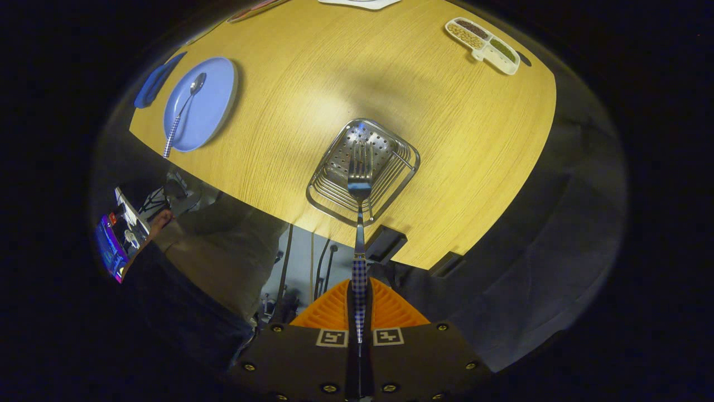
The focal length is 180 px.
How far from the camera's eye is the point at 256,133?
0.215 metres

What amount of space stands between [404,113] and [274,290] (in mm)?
1638

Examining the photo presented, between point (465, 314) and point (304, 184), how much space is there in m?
0.825

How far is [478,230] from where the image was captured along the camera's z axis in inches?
12.47

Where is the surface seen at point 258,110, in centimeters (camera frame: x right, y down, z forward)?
(-14.7, -16.0, 19.4)

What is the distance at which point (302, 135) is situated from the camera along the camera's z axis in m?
0.223

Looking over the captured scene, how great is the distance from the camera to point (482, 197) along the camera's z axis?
0.909 feet

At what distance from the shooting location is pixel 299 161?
24.3cm

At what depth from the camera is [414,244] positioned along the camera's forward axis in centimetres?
32.6

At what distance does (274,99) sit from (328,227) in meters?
0.248

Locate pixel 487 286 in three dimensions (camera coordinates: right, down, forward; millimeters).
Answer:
(502, 357, 534)

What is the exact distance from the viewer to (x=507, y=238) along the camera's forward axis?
470mm

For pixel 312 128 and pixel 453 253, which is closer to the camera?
pixel 312 128

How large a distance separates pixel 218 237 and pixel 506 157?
67.1 centimetres

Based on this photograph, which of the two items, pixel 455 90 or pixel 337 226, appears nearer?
pixel 455 90

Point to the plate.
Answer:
(201, 106)

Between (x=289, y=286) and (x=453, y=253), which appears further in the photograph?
(x=289, y=286)

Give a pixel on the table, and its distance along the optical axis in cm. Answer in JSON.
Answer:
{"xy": [446, 167], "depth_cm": 24.9}

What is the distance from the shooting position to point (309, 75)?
0.571 ft
